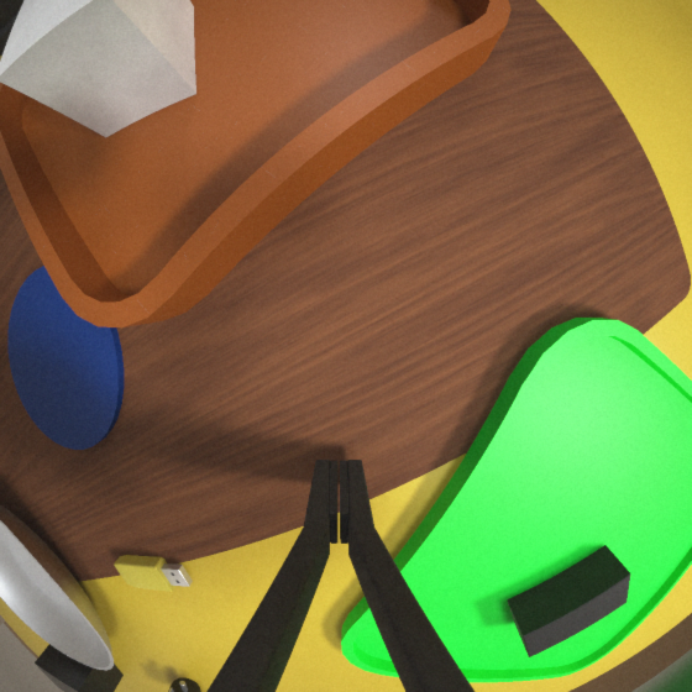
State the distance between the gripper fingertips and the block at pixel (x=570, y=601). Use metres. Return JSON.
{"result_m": 0.130}
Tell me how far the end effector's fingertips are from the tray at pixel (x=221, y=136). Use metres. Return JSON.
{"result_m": 0.128}
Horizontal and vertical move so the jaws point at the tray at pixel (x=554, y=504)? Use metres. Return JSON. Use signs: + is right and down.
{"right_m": 0.091, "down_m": 0.022}
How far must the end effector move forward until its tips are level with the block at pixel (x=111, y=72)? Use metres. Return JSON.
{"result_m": 0.007}
